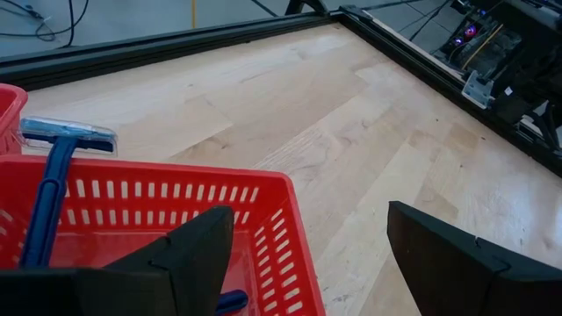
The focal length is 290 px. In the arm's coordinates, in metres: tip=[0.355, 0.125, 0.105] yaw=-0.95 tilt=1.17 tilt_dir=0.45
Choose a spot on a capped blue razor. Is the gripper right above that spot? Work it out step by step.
Capped blue razor: pixel (48, 175)
Spot straight below the gripper: (239, 299)
Error right in the image ≈ -0.109 m
Error up in the image ≈ 0.025 m
Image right, in the arm's axes = (cos(yaw), sin(yaw)) = (cos(-0.95), sin(-0.95)) = (0.582, -0.813)
Image up, in the arm's axes = (-sin(yaw), cos(yaw)) = (0.813, 0.582)
Move = error right * image right + error up * image up = -0.109 * (0.582, -0.813) + 0.025 * (0.813, 0.582) = (-0.043, 0.103) m
Target = tip + move = (0.355, 0.125) + (-0.043, 0.103) = (0.312, 0.228) m
Distance to move = sqrt((-0.043)^2 + 0.103^2) = 0.112 m
Lined up (within 0.02 m)? 0.112 >= 0.02, so no
